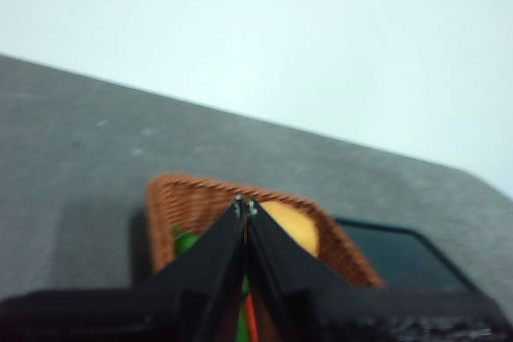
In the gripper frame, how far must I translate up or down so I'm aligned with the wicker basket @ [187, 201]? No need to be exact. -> Shift 13 centimetres down.
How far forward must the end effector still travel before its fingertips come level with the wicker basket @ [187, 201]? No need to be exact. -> 22 centimetres in the pointing direction.
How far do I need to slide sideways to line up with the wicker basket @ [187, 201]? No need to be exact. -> I'd say 6 centimetres to the left.
